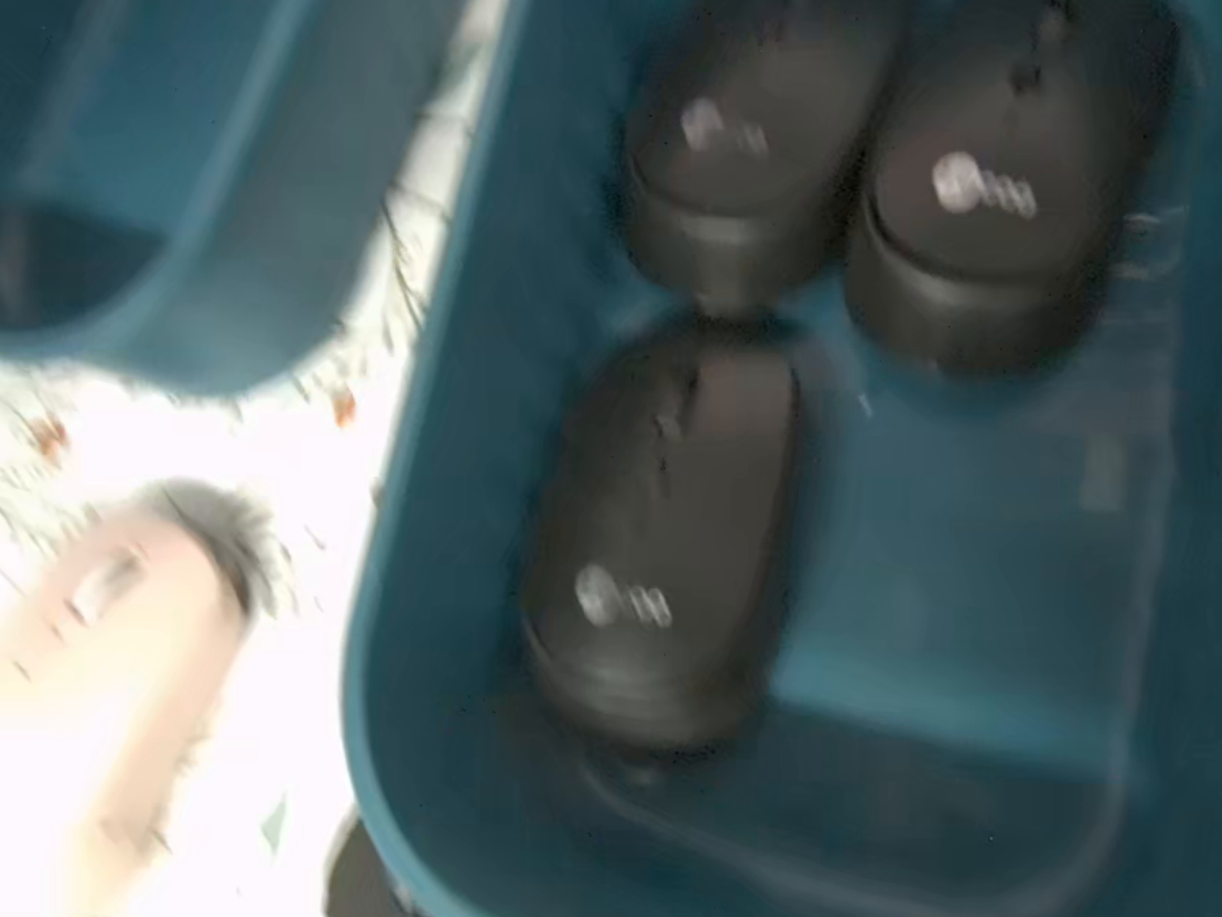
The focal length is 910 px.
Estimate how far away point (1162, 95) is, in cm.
20.9
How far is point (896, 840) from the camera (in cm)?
20.7
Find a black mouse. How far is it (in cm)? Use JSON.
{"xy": [751, 114], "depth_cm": 22.5}
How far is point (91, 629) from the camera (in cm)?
23.7
